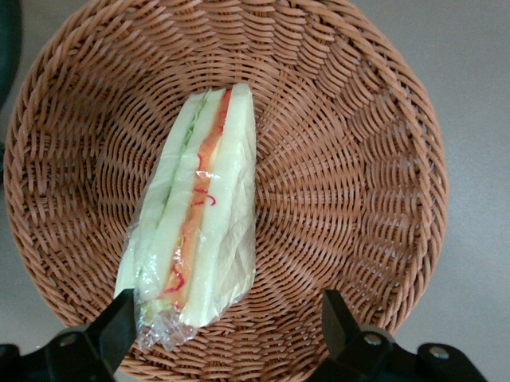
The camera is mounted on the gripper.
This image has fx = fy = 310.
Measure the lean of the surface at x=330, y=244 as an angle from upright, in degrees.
80

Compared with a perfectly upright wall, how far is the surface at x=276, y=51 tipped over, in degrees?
28

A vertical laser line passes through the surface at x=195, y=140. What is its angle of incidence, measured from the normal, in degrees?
47

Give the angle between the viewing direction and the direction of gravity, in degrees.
12

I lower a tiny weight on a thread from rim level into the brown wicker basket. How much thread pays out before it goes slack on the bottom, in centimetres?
4.5

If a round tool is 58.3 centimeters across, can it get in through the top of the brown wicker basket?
no

